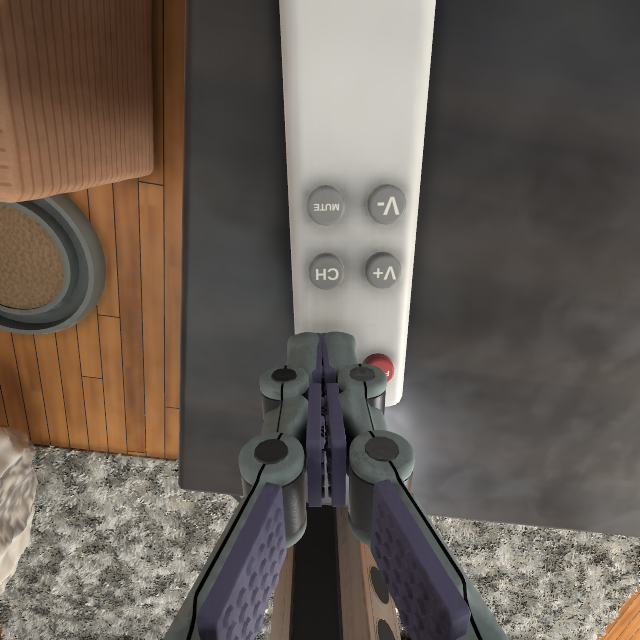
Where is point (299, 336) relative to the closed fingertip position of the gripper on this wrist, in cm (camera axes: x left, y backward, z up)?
(0.8, -0.5, 1.5)

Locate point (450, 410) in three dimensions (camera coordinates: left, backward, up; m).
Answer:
(-0.069, -0.210, -0.048)

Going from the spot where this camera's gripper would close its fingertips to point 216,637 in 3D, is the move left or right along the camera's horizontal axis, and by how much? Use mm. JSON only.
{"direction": "left", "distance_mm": 17}

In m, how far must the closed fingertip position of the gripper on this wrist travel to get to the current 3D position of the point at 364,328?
0.038

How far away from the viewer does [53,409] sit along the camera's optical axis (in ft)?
3.780

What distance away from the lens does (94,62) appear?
59.1 centimetres

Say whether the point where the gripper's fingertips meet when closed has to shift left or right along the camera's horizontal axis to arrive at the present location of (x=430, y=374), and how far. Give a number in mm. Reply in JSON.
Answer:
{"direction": "right", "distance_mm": 55}

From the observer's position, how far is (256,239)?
17.1 cm

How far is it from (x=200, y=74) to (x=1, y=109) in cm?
44.6

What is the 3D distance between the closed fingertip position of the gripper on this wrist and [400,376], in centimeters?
5.4

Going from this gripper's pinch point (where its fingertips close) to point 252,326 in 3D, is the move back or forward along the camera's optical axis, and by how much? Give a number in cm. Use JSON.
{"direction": "forward", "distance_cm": 5.0}

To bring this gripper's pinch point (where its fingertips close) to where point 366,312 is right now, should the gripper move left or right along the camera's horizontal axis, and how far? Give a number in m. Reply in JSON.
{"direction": "right", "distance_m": 0.018}

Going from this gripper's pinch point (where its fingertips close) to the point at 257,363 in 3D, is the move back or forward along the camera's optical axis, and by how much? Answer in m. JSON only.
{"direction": "forward", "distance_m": 0.058}

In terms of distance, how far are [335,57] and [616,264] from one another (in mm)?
150

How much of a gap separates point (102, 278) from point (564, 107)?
103.1 cm

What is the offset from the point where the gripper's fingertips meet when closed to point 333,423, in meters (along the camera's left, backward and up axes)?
(-0.002, 0.038, -0.005)

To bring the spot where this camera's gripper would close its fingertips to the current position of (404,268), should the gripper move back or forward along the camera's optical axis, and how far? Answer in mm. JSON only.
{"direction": "forward", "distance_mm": 18}

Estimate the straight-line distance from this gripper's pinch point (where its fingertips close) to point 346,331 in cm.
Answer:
3.5

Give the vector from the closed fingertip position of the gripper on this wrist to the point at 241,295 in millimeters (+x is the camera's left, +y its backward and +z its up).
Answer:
(37, -43, 33)

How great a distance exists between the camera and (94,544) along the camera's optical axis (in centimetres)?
137.8
